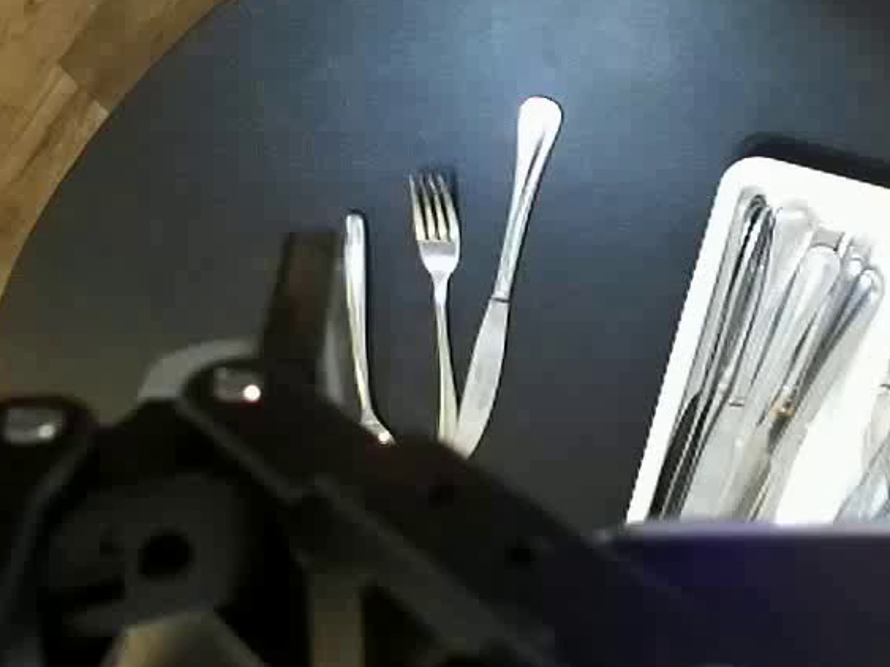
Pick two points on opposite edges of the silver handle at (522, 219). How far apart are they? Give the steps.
True span ~ 11.5 cm
Edges: (510, 296), (543, 96)
Apparent span = sqrt((543 - 510)**2 + (296 - 96)**2) = 203 px
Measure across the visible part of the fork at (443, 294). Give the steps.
True span ~ 14.5 cm
Edges: (429, 173), (458, 416)
Apparent span = sqrt((458 - 429)**2 + (416 - 173)**2) = 245 px
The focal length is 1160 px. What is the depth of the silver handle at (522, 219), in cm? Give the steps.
Depth = focal length * true span / apparent span = 1160 * 11.5 / 203 = 65.7 cm
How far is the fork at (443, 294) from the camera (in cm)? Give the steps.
Depth = focal length * true span / apparent span = 1160 * 14.5 / 245 = 68.7 cm
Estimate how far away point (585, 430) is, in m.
0.664
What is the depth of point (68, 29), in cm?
170.2
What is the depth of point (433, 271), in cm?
66.5
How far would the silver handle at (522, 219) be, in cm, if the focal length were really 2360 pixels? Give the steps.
Depth = focal length * true span / apparent span = 2360 * 11.5 / 203 = 133.7 cm
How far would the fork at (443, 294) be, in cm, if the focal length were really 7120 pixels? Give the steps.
Depth = focal length * true span / apparent span = 7120 * 14.5 / 245 = 421.4 cm
